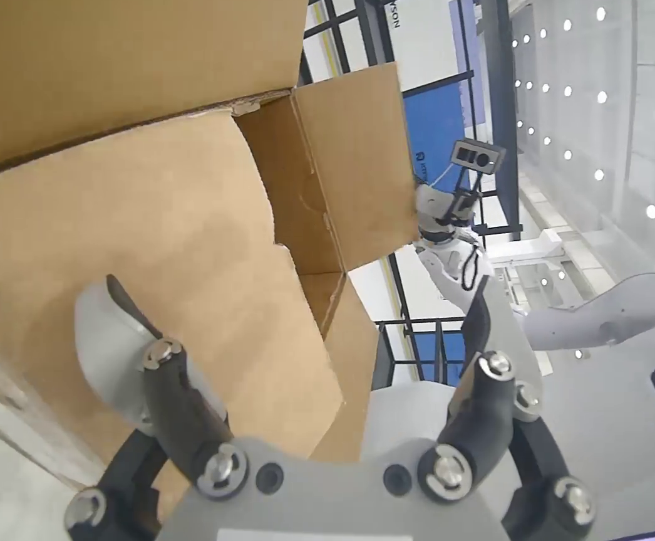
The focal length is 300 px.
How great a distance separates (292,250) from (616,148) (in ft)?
17.916

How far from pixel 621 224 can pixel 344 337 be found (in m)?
5.563

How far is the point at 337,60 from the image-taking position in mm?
2655

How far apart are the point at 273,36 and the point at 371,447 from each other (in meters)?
0.553

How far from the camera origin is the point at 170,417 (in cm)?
7.0

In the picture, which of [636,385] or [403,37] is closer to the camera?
[636,385]

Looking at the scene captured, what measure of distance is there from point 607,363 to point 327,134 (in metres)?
0.459

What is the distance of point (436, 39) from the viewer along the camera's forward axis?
7.716 feet

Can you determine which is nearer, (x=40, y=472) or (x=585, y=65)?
(x=40, y=472)

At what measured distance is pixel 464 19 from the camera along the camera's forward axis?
2240mm

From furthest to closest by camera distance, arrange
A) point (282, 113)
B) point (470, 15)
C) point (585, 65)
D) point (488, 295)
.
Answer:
point (585, 65), point (470, 15), point (282, 113), point (488, 295)

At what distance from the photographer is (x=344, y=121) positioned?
33.5 centimetres

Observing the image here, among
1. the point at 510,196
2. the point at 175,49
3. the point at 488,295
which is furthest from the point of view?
the point at 510,196

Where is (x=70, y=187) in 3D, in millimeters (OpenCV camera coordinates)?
(-99, -32, 112)

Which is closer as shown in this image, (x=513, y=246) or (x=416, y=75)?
(x=416, y=75)

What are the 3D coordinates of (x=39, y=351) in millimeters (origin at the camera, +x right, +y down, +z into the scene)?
(-101, 28, 102)

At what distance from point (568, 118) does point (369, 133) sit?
6051 millimetres

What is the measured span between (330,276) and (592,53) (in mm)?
5935

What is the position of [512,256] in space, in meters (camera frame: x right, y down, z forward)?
(3.040, -0.236, 4.780)

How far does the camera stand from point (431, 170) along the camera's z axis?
2.935 m

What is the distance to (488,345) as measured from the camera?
0.089 meters

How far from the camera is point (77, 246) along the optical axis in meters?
0.114

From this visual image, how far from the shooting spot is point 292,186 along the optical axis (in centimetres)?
35.7
